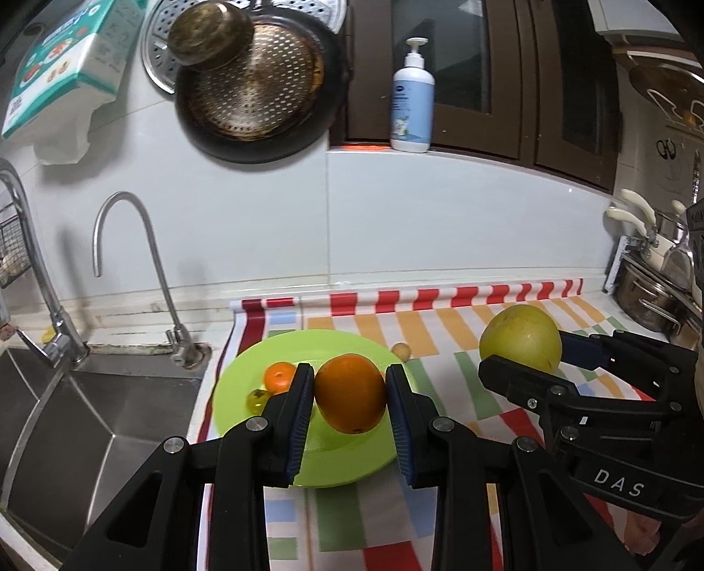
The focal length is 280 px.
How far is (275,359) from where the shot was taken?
33.6cm

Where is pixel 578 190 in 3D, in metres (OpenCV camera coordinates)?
(0.466, -0.205, 0.418)

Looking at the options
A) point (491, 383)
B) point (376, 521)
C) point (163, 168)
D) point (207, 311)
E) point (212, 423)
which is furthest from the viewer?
point (207, 311)

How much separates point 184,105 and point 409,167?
0.319m

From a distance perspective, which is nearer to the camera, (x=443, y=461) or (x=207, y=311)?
(x=443, y=461)

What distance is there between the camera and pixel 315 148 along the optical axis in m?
0.346

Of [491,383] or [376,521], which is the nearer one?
[491,383]

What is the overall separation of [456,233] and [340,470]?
38.2cm

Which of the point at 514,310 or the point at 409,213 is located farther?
the point at 409,213

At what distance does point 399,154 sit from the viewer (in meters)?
0.365

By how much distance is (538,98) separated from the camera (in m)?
0.385

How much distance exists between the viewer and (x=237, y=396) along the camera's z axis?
0.272m

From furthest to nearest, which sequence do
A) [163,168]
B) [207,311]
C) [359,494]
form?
[207,311] > [163,168] > [359,494]

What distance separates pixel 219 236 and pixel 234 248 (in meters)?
0.030

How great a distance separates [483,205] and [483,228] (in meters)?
0.041

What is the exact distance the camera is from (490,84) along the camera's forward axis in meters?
0.376

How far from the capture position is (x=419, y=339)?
0.397 m

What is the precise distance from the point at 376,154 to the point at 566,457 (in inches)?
15.16

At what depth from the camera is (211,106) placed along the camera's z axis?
0.257 m

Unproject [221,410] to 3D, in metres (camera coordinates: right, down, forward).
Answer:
(-0.135, 0.128, 0.247)

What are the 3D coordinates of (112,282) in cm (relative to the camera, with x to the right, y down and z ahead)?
(-43.7, -1.3, 37.8)

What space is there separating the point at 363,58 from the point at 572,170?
1.684 feet

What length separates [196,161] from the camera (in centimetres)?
32.3
